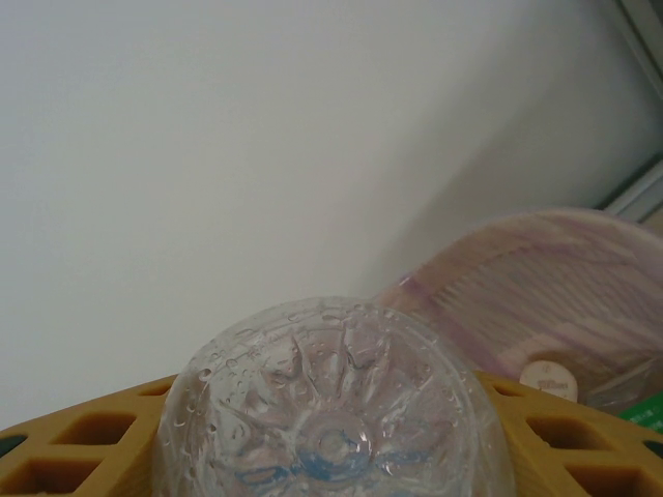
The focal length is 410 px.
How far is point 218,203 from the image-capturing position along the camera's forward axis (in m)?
0.440

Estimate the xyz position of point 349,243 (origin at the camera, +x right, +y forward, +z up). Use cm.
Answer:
(2.5, 50.1, 0.3)

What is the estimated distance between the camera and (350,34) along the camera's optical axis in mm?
370

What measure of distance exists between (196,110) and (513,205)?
0.387 meters

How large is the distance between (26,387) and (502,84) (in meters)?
0.696

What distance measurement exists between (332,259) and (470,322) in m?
0.278

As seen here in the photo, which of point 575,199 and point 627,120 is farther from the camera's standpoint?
point 575,199

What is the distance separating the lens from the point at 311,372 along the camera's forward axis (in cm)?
7.7

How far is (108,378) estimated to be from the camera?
55.6 centimetres

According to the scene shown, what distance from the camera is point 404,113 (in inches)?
16.56

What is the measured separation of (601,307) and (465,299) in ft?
0.239

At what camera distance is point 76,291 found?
0.470m

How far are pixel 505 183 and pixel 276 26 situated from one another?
0.315 meters

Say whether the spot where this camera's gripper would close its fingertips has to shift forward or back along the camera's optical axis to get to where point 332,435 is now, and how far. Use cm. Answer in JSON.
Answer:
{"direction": "back", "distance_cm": 2.5}

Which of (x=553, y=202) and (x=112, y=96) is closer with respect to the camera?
(x=112, y=96)

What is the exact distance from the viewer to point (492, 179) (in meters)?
0.484

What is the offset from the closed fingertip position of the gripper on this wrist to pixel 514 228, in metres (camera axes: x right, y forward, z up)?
(0.087, 0.098, 0.042)

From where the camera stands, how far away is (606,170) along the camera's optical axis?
0.503 metres

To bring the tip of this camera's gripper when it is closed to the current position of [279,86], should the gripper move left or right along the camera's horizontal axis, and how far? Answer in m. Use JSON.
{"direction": "left", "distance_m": 0.048}

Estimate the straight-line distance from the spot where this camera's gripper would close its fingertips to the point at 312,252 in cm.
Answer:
40.6

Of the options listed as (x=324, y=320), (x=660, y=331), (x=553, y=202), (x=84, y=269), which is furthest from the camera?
(x=553, y=202)

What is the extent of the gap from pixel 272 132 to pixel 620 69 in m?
0.377

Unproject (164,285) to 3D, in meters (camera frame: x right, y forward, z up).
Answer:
(-0.197, 0.486, -0.047)

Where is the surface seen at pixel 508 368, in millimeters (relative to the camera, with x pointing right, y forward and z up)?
(123, 278, -84)

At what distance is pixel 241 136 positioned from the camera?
15.92 inches

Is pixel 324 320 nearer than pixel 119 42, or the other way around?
pixel 324 320

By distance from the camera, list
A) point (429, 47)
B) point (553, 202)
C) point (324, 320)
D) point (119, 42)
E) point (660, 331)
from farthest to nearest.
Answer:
point (553, 202) → point (429, 47) → point (119, 42) → point (660, 331) → point (324, 320)
